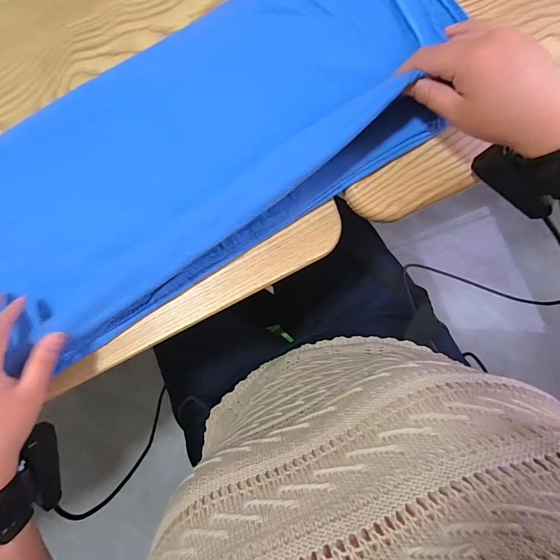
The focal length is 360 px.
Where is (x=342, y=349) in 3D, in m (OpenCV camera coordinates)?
(0.070, 0.080, 0.438)

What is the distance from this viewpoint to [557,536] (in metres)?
0.153

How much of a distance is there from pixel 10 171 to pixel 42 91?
0.361 ft

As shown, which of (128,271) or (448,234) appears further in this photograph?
(448,234)

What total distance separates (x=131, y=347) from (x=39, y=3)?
0.398m

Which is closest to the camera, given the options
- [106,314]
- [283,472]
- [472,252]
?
[283,472]

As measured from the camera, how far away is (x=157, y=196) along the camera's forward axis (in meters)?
0.331

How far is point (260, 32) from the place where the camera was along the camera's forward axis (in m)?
0.337

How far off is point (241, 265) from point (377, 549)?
0.788 feet

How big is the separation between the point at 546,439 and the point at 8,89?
21.51 inches

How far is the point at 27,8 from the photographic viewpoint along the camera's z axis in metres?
0.359

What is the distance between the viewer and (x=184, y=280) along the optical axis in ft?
1.109

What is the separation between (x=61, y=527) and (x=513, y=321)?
1.438 m

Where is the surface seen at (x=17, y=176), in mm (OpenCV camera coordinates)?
(-259, -103, 320)

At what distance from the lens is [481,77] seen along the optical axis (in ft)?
0.848

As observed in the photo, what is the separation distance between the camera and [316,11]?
0.334 metres

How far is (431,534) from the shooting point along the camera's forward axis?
6.52 inches

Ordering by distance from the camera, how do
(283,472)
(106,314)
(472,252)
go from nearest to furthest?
(283,472), (106,314), (472,252)

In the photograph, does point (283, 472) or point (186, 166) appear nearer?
point (283, 472)

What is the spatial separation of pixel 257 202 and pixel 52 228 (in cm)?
20.6

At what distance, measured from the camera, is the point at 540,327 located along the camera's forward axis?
1.080 m

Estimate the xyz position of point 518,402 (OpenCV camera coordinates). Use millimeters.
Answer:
(129, 66, 217)
